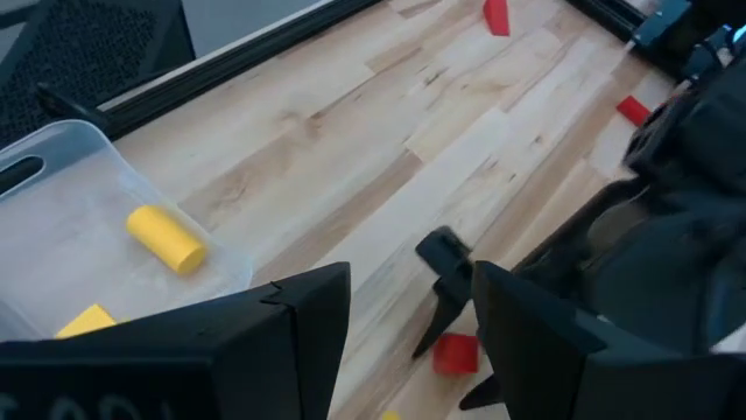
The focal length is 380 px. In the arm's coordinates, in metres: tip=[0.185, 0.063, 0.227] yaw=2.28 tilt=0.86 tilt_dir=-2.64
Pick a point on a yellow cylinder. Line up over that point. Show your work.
Yellow cylinder: pixel (167, 238)
Where the gripper would land: (322, 367)
Gap right in the picture ≈ -0.137 m
Gap up in the picture ≈ 0.092 m
Picture right, in the arm's axes = (cos(yaw), sin(yaw)) = (cos(2.28), sin(2.28)) = (-0.651, 0.759)
Picture up, in the arm's axes = (-sin(yaw), cos(yaw)) = (-0.759, -0.651)
Move = gap right × picture right + gap up × picture up = -0.137 × (-0.651, 0.759) + 0.092 × (-0.759, -0.651) = (0.019, -0.164) m
New position = tip + move = (0.185, 0.063) + (0.019, -0.164) = (0.204, -0.101) m
Length of the move = √(0.019² + (-0.164)²) = 0.165 m
Already lined up (within 0.02 m)? 0.165 ≥ 0.02, so no
